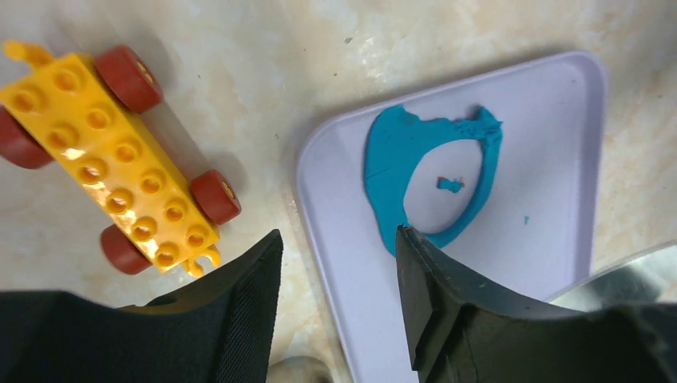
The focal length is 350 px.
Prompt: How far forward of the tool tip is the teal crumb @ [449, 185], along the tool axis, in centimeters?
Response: The teal crumb @ [449, 185] is 7.0 cm ahead.

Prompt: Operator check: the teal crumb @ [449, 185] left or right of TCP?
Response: Should be right.

